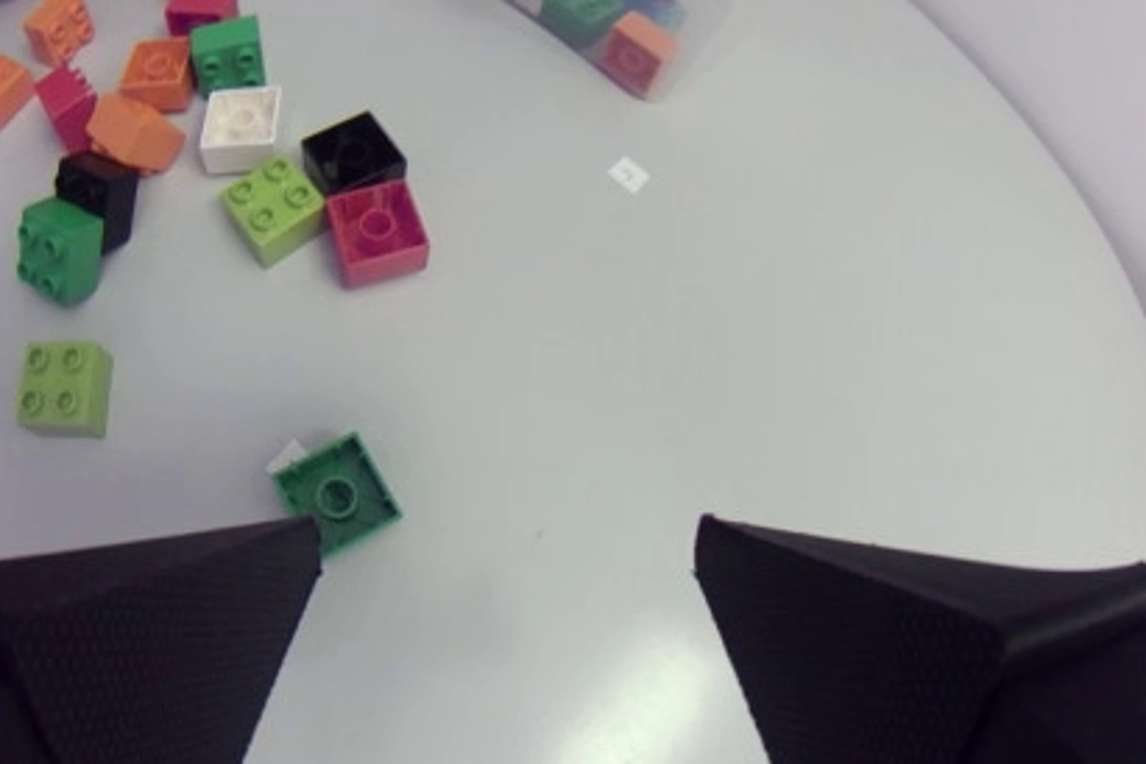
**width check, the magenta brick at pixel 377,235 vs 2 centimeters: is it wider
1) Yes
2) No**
1

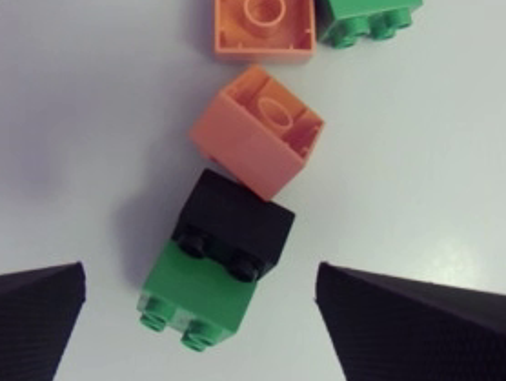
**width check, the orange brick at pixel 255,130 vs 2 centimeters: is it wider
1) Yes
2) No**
1

